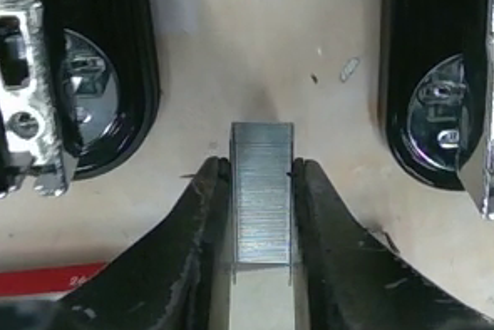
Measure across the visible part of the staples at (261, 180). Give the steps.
Physical size ≈ 2.9 cm
Endpoints: (261, 123), (261, 265)
Apparent size = 265 − 123 = 142 px
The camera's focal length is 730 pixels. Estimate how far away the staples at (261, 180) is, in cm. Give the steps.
Distance from the camera = focal length × physical size / apparent size = 730 × 2.9 / 142 = 14.9 cm
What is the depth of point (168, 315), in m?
0.073
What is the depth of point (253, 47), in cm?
15.3
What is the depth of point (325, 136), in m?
0.163
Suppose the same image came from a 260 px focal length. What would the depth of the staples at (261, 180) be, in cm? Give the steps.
Distance from the camera = focal length × physical size / apparent size = 260 × 2.9 / 142 = 5.3 cm
